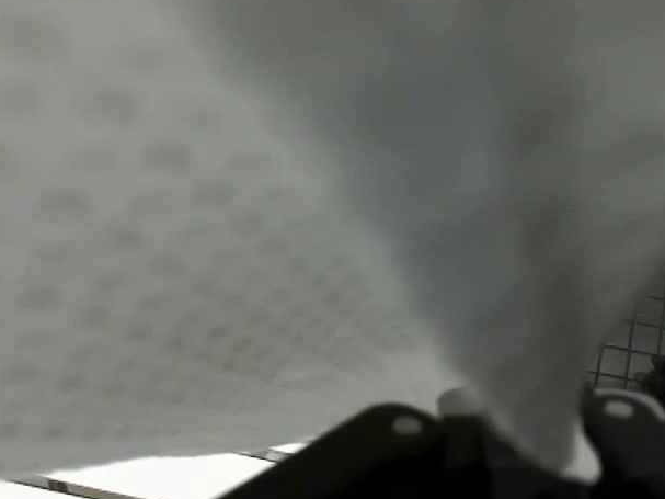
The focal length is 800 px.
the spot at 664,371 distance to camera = 144.7 cm
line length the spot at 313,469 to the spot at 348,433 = 1.1 cm
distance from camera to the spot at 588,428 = 12.0 cm
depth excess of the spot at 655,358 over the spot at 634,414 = 135.4 cm
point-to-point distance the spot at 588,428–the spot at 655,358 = 148.4 cm
